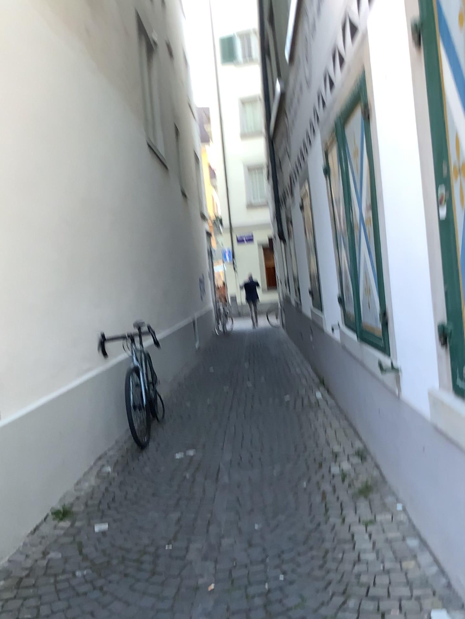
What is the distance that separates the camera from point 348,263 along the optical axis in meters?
3.54

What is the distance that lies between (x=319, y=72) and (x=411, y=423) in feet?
9.15

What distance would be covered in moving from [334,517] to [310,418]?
6.36 ft

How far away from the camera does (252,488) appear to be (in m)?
3.32

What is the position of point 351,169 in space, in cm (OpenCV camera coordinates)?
(74, -82, 317)

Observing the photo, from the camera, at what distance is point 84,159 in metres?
4.48

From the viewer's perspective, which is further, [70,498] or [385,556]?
[70,498]

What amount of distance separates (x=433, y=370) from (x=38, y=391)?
2.33m

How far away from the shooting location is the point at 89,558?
2578mm

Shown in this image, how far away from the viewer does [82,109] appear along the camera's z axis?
14.9ft

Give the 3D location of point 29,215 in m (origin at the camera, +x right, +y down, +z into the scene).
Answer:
(-1.29, -0.56, 3.28)

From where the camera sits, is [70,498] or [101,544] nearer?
[101,544]

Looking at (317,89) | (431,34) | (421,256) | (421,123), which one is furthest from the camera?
(317,89)

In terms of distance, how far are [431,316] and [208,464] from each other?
237 cm

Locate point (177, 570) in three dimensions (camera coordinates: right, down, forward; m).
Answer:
(-0.26, 1.27, 2.44)

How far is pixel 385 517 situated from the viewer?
2.66 metres

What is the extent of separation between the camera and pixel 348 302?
3.67 metres

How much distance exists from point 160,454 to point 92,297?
4.71ft

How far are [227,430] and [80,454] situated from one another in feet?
4.47

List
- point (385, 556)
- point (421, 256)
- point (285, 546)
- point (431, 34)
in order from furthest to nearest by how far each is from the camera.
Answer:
point (285, 546) → point (385, 556) → point (421, 256) → point (431, 34)

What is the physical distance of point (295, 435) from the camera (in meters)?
4.27

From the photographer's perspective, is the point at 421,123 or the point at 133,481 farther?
the point at 133,481

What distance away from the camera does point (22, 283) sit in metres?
3.12
